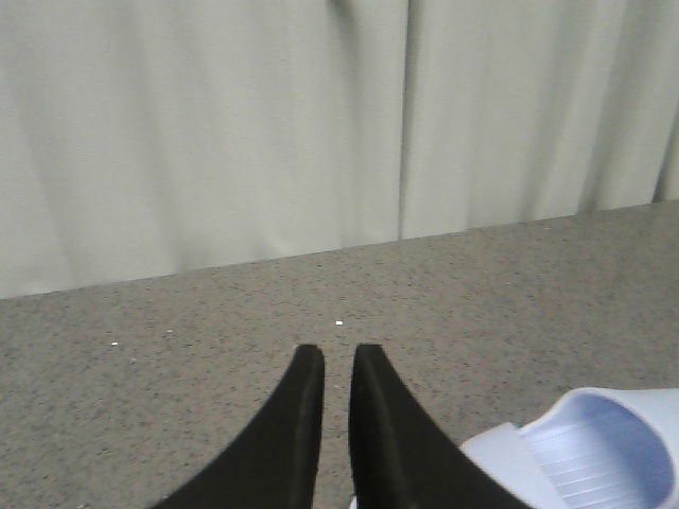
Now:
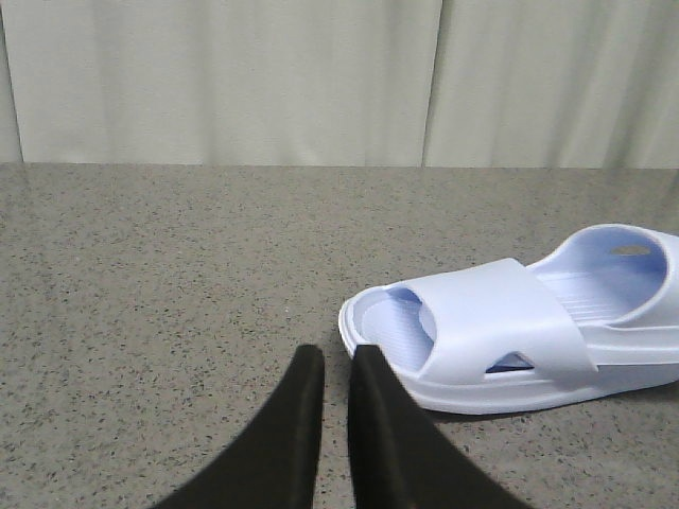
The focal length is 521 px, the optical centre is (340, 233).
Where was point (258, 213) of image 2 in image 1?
[238, 343]
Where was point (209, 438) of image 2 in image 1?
out of view
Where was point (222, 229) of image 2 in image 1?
[203, 376]
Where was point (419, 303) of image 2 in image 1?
hidden
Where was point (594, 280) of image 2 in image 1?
[592, 434]
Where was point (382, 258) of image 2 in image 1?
hidden
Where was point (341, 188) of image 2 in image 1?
[320, 288]
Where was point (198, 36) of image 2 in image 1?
[153, 154]
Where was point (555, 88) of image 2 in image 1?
[526, 147]
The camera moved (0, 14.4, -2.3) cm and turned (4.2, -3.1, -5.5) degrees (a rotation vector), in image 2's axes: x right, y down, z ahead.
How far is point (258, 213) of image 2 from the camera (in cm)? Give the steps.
Same point in image 1: (238, 343)
Lens distortion: small
With the camera's turn undone = (238, 343) rotated by (-4.2, 3.1, 5.5) degrees = (253, 373)
Parallax in y = 373 − 213 = 160 px
Pixels from centre = 373 − 233 = 140 px
Depth = (focal length × move down − pixels from centre × move ahead) ÷ parallax = (521 × 14.4 − 140 × (-2.3)) ÷ 160 = (7502.4 − (-322)) ÷ 160 = 7824.4 ÷ 160 = 48.9 cm
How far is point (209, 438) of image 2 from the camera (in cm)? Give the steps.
Same point in image 1: out of view, so can't triangulate
Depth ≈ 26.8 cm
